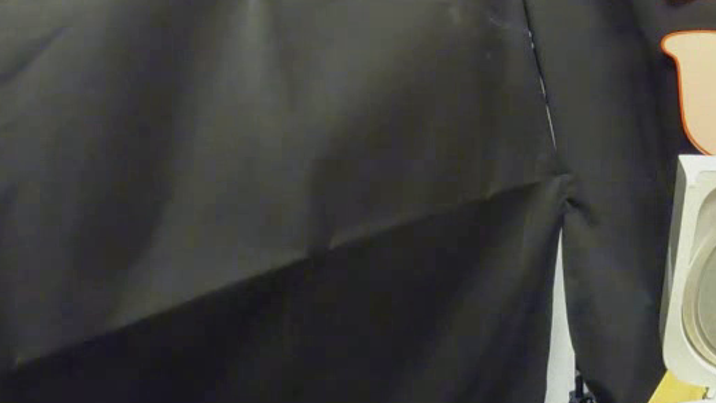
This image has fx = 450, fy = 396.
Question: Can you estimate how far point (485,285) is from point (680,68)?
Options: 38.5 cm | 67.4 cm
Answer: 67.4 cm

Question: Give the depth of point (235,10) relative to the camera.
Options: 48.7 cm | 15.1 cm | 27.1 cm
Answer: 48.7 cm

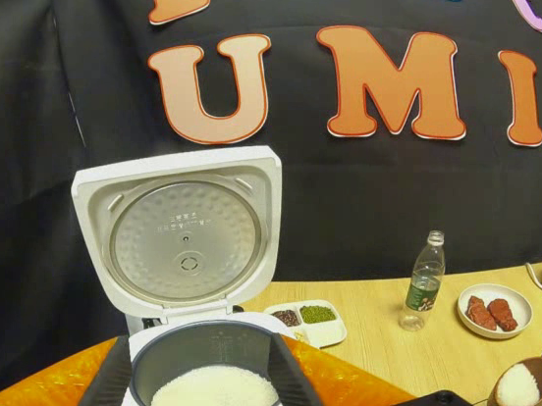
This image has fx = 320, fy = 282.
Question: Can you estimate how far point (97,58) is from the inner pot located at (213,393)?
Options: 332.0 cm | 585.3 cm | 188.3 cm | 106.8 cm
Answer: 106.8 cm

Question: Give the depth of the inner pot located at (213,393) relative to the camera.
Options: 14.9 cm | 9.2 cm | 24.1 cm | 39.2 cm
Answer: 39.2 cm

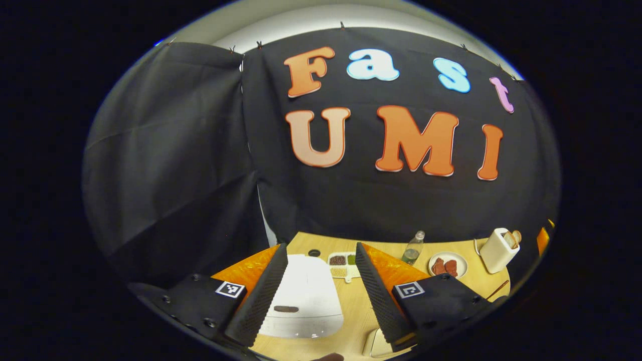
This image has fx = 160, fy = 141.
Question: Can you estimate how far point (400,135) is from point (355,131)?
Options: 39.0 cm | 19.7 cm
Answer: 19.7 cm

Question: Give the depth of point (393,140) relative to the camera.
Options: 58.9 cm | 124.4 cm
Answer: 58.9 cm

